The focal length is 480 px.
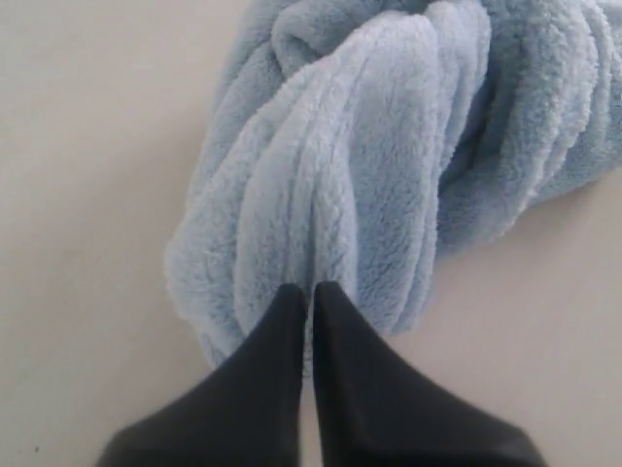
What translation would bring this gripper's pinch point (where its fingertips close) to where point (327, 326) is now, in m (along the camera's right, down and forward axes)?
(0.002, -0.010, -0.027)

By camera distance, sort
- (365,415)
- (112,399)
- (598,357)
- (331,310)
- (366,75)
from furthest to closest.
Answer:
(598,357)
(112,399)
(366,75)
(331,310)
(365,415)

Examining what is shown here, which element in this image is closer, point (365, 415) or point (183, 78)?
point (365, 415)

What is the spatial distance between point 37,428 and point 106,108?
0.419 ft

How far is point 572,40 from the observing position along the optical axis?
6.40 inches

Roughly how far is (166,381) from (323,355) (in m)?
0.12

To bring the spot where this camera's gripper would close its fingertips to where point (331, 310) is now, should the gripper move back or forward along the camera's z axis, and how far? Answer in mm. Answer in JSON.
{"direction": "back", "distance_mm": 22}

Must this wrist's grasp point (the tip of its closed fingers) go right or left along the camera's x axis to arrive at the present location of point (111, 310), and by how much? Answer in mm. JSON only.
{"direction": "left", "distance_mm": 80}

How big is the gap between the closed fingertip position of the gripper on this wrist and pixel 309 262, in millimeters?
23

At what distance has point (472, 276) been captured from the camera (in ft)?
0.72

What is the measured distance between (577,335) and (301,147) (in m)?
0.18

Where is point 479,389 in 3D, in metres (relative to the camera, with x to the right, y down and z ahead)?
(0.075, 0.078, 0.212)

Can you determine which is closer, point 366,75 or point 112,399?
point 366,75

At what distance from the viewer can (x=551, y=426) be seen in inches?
8.50

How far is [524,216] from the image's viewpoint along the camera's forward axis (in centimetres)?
23.4

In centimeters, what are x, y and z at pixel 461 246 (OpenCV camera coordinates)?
(6.5, 1.5, 20.4)

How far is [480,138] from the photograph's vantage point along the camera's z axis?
0.19m

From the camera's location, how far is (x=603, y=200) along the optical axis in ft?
0.80

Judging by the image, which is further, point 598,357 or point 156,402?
point 598,357

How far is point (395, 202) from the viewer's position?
14.4cm

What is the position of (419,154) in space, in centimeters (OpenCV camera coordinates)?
(3.2, -1.7, 14.0)

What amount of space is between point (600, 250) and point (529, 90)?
11.3cm

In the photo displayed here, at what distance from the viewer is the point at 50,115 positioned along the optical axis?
0.20m

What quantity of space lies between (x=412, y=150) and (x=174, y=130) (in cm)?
11.4

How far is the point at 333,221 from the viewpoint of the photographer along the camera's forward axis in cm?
13.0

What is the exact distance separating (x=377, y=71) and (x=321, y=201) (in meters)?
0.04

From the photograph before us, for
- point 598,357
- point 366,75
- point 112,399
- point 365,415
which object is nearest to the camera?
point 365,415
